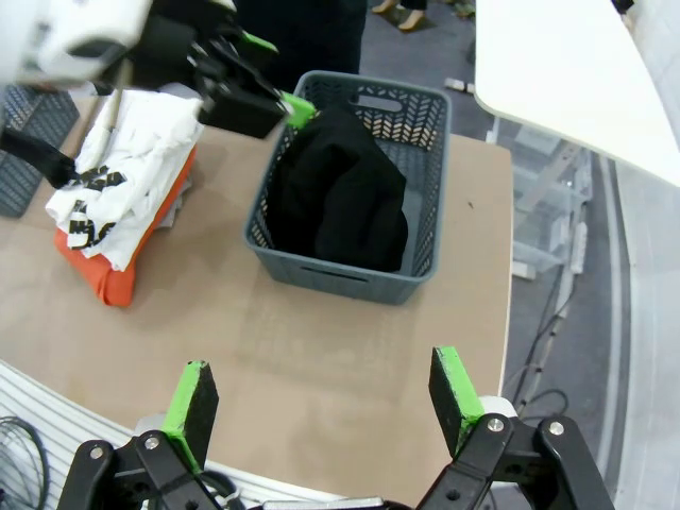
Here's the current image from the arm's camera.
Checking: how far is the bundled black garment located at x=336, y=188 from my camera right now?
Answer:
Close to 41.9 cm.
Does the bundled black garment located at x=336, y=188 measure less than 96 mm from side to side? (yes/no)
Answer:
No.
